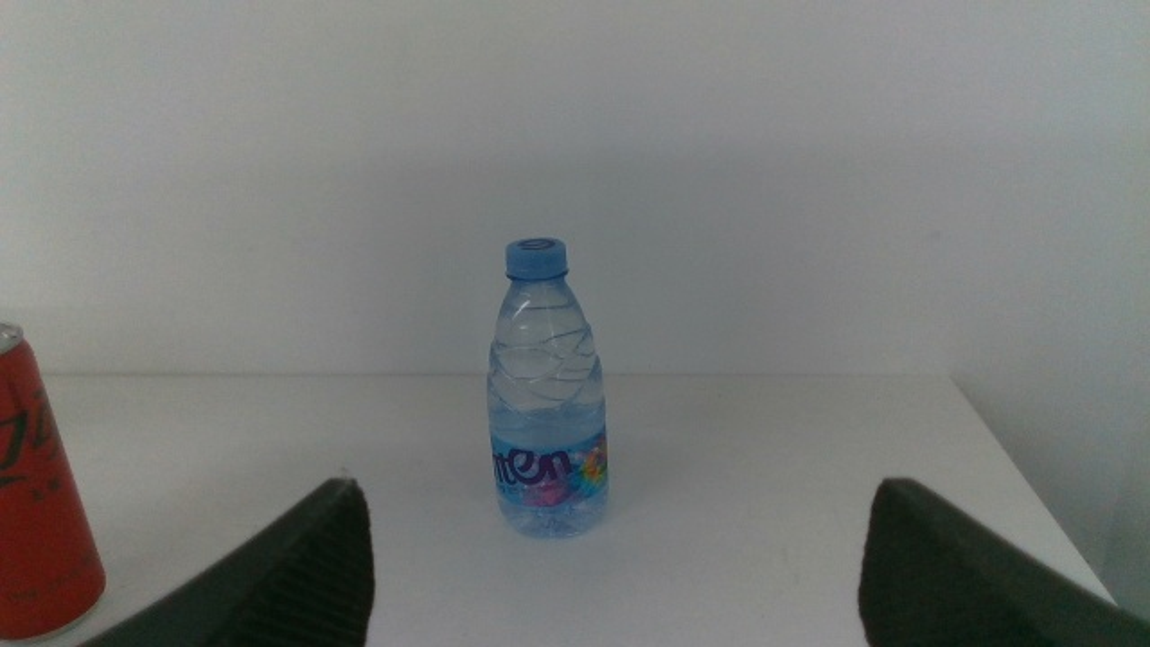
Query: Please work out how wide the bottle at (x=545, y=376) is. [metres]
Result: It measures about 0.06 metres.
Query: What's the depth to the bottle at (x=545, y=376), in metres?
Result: Roughly 0.42 metres.
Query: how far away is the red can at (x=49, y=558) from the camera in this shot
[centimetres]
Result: Approximately 39 centimetres.
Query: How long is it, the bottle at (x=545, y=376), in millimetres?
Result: That's around 164 millimetres.
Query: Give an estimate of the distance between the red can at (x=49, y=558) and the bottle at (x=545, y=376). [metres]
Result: It comes to 0.26 metres.
